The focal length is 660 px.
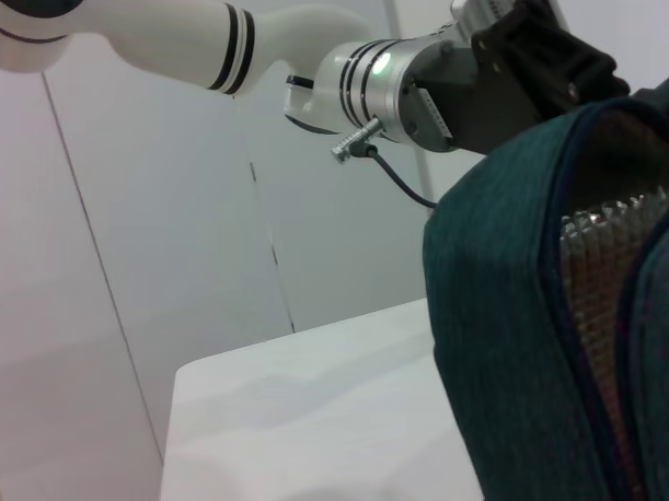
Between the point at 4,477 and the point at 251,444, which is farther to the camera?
the point at 4,477

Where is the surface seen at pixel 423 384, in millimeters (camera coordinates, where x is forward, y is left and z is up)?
(526, -71, -107)

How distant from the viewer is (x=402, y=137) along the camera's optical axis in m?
0.369

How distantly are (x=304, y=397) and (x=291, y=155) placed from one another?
2.921ft

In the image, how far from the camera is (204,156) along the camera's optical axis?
1.373 m

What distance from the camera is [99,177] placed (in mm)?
1370

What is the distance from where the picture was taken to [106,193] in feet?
4.516

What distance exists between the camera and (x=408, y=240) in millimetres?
1425

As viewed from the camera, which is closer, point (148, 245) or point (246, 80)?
point (246, 80)

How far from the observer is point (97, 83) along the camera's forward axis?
1333mm

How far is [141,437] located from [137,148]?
627 mm

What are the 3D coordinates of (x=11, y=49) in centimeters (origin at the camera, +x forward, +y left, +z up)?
(40.4, 19.3, 12.0)

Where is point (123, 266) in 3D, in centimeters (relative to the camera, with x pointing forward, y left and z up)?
(140.6, 44.4, -3.3)

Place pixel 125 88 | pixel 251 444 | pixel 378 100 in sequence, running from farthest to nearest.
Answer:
pixel 125 88 > pixel 251 444 > pixel 378 100

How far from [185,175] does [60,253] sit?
0.305 m

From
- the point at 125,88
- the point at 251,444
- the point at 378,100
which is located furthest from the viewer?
the point at 125,88

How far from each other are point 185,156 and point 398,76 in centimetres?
107.7

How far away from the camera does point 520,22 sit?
26.5 cm

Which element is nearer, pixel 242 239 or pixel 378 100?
pixel 378 100

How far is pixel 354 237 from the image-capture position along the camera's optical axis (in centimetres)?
142.2

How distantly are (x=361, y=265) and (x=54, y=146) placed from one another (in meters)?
0.672

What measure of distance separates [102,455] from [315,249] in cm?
65.2

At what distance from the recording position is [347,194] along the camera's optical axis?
140.0cm
